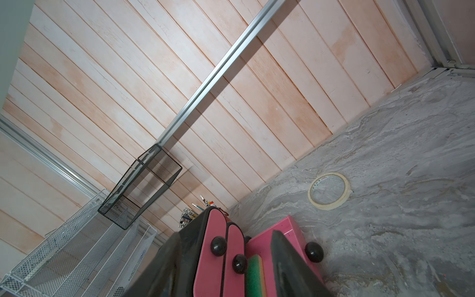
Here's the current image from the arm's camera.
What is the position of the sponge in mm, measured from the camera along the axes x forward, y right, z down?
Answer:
(352, 58, 252)
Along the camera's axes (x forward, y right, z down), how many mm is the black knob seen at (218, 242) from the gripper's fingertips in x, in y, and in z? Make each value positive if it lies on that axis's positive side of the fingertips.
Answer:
(205, -18, 112)
